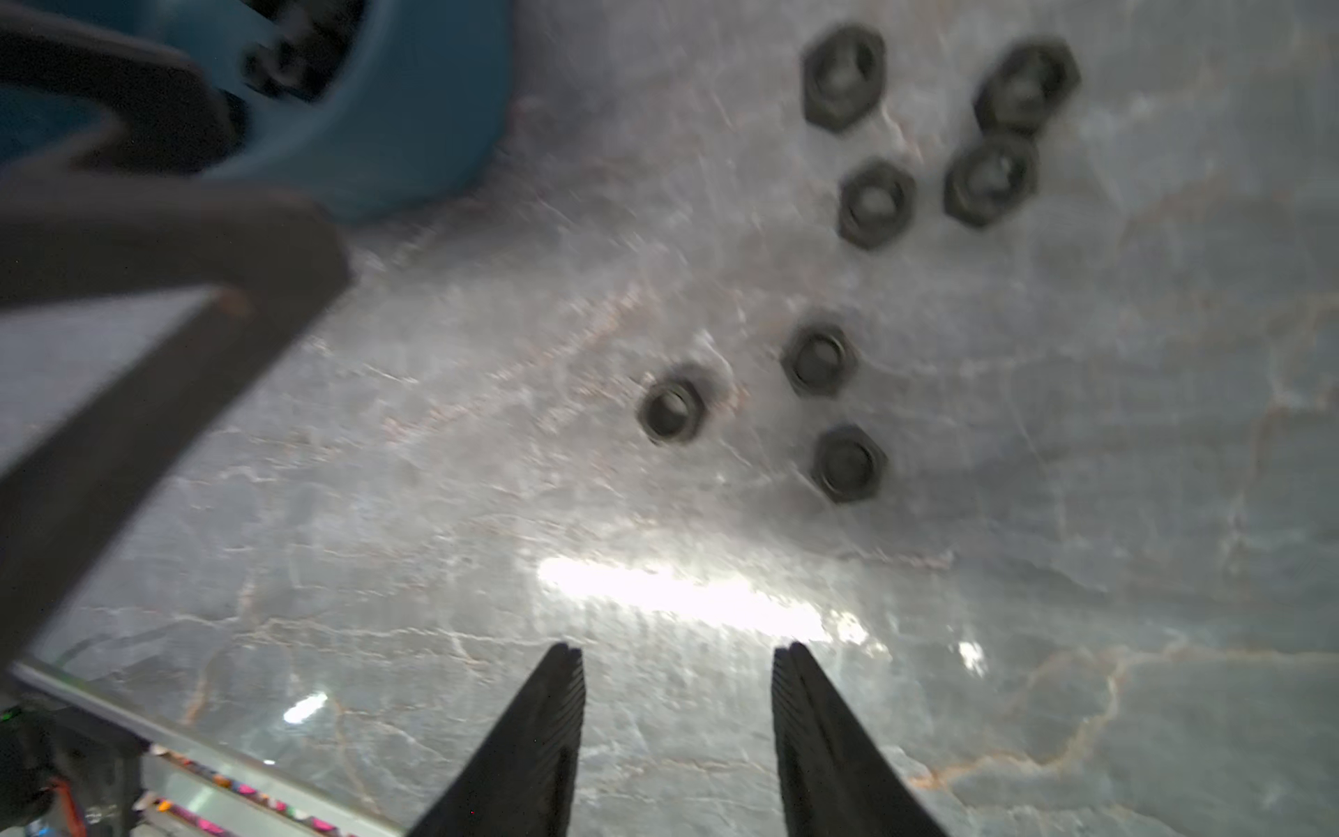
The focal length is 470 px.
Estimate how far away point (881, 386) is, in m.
0.15
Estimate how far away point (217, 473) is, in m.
0.25
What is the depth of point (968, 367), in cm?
14.1
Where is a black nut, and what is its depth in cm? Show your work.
Location: (844, 59)
Endpoints: (802, 79), (885, 77)
Size in pixels = sqrt((885 - 802)**2 + (79 - 77)**2) = 83 px
Physical size ~ 2.4 cm
Distance from the camera = focal length * physical size / size in pixels = 470 * 2.4 / 83 = 13.6 cm
